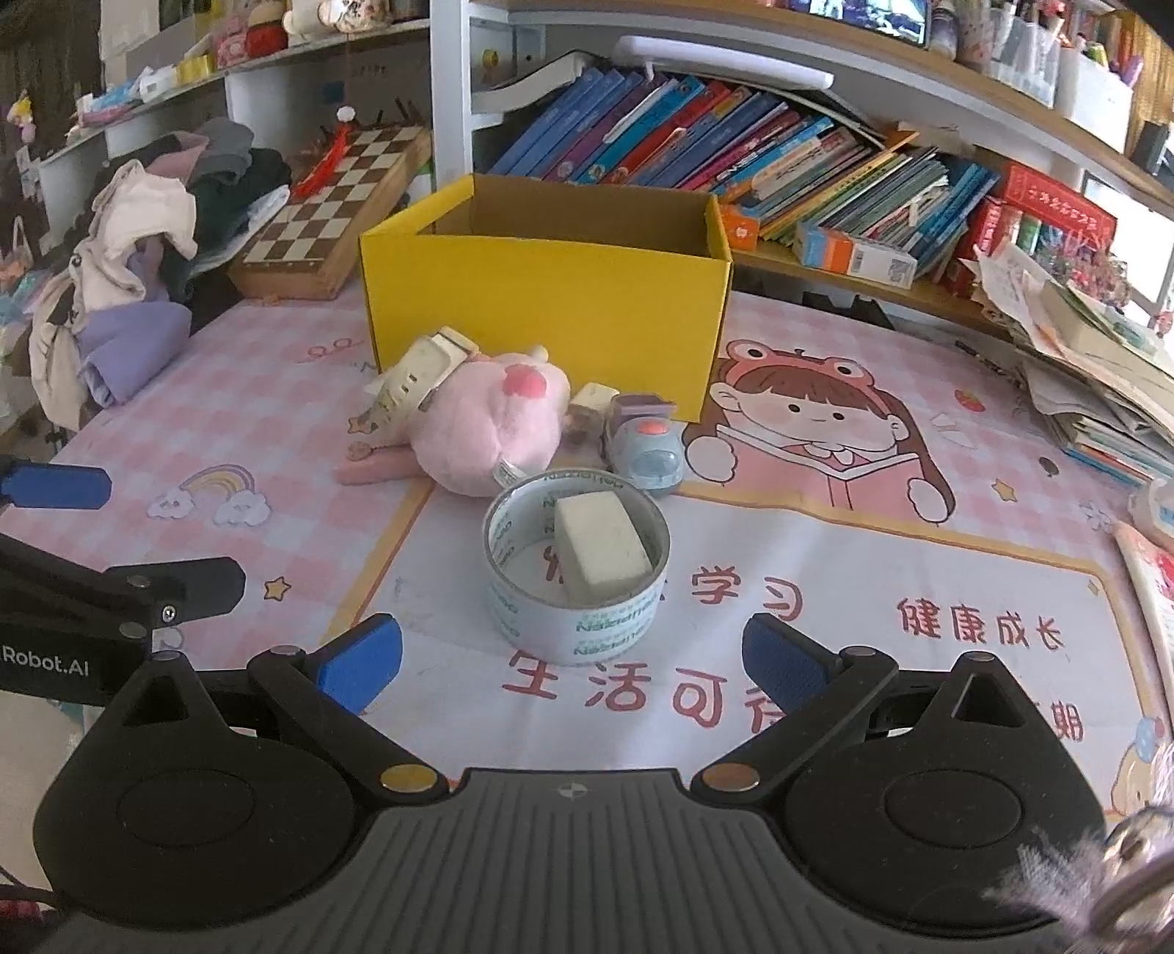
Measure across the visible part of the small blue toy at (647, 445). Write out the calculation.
Real size ≈ 4.6 cm
Opposite edges: (603, 445), (682, 445)
Size in the image = 682 − 603 = 79 px
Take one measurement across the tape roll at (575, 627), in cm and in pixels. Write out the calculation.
Real size ≈ 9.1 cm
Opposite edges: (573, 469), (580, 664)
Size in the image = √((580 − 573)² + (664 − 469)²) = 195 px
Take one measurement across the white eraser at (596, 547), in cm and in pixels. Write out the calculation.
Real size ≈ 3.7 cm
Opposite edges: (558, 556), (639, 538)
Size in the image = √((639 − 558)² + (556 − 538)²) = 83 px
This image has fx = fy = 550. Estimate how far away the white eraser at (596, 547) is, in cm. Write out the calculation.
Depth = focal length × real size ÷ size in the image = 550 × 3.7 ÷ 83 = 24.5 cm
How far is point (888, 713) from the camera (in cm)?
7.6
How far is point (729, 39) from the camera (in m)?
0.506
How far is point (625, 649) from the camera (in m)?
0.238
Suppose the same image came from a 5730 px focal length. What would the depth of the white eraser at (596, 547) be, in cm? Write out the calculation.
Depth = focal length × real size ÷ size in the image = 5730 × 3.7 ÷ 83 = 255.4 cm
